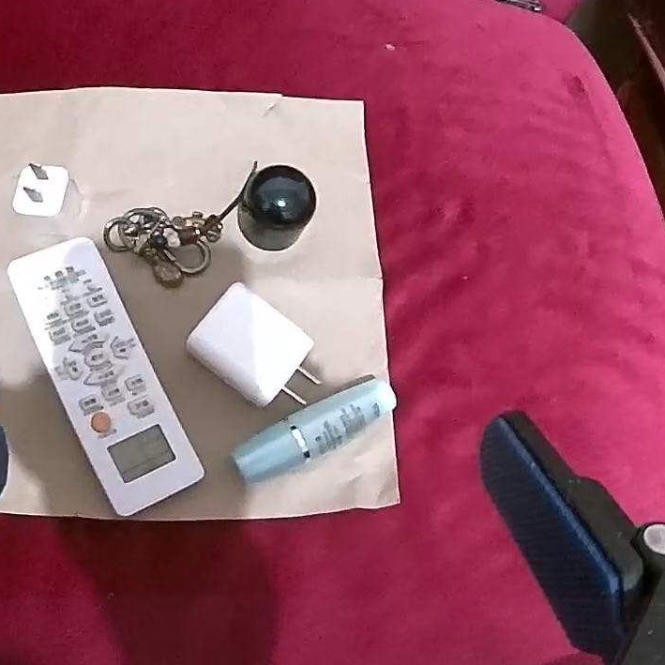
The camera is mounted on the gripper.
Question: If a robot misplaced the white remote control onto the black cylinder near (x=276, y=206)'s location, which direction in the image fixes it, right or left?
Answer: Left

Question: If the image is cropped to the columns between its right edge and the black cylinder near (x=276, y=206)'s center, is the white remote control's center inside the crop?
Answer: No

